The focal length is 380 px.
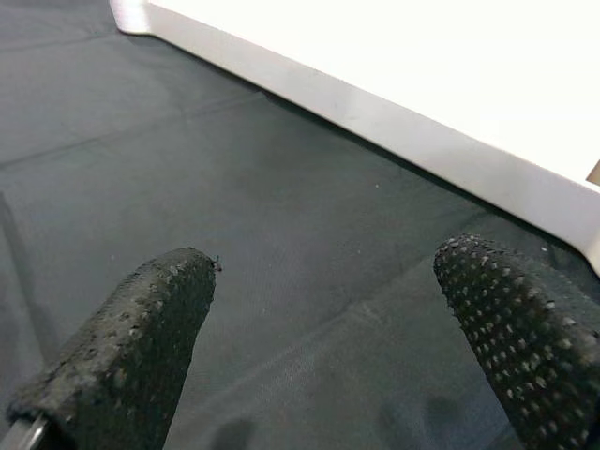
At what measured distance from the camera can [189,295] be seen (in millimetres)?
82

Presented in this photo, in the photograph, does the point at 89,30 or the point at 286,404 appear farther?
the point at 89,30

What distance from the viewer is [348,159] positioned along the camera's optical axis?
0.26 m

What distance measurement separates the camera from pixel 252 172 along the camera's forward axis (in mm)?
247

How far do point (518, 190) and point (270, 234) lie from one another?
5.71 inches

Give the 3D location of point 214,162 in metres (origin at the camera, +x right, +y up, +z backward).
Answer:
(-0.058, 0.041, -0.251)

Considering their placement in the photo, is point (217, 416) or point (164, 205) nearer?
point (217, 416)

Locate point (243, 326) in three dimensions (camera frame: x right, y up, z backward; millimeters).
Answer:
(-27, -46, -172)

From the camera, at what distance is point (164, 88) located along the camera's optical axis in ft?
1.03

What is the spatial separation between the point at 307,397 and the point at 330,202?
11.5 centimetres

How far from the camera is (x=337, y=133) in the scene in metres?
0.28

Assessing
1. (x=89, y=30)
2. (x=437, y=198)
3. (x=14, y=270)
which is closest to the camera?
(x=14, y=270)

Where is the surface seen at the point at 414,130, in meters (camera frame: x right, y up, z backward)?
(0.072, 0.060, -0.246)

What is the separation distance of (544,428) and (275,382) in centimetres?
11.0

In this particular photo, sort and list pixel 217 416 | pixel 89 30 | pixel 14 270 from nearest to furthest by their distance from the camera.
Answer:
pixel 217 416
pixel 14 270
pixel 89 30

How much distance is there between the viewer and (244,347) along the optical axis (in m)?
0.17

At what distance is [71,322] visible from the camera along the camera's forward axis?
16.8 cm

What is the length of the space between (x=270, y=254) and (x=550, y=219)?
0.523ft

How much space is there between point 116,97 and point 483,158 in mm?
273

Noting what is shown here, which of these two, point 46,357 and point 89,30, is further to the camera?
point 89,30

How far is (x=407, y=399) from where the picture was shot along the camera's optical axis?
0.507 ft

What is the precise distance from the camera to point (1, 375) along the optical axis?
0.15 m

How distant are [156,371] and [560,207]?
222 mm
